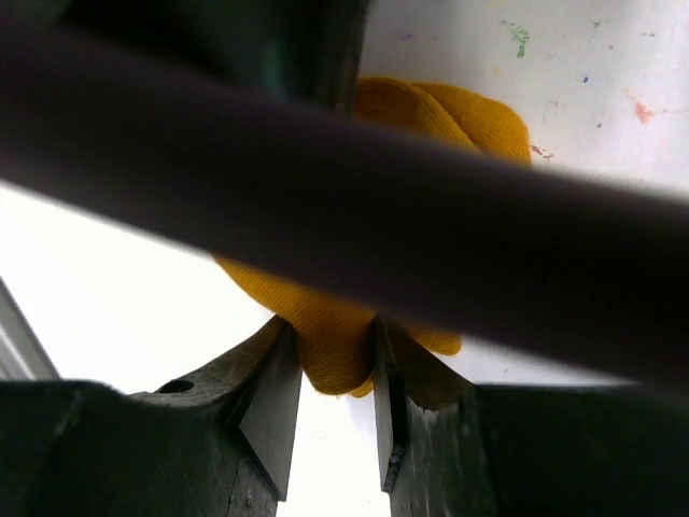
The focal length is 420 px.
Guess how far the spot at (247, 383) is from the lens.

Looks like 7.7 cm.

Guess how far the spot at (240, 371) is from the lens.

Looks like 8.4 cm.

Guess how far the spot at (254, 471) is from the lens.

Looks like 7.5 cm.

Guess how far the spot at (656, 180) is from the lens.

Looks like 12.3 cm.

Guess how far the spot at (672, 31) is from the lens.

Looks like 10.4 cm.

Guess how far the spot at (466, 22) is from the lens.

Looks like 11.0 cm.

